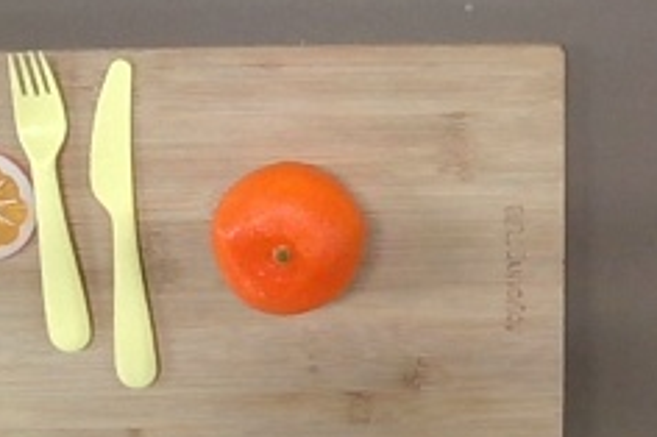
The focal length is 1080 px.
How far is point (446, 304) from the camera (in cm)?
57.4
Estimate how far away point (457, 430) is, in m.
0.582
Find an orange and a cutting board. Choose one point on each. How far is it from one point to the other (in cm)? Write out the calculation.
Orange: at (290, 232), depth ≈ 51.4 cm
Cutting board: at (421, 377), depth ≈ 57.8 cm
Difference in the image plane ≈ 10.3 cm
Depth difference = 57.8 − 51.4 = 6.4 cm
Total distance = √(difference in the image plane² + depth difference²) = √(10.3² + 6.4²) = 12.1 cm
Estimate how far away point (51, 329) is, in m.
0.568
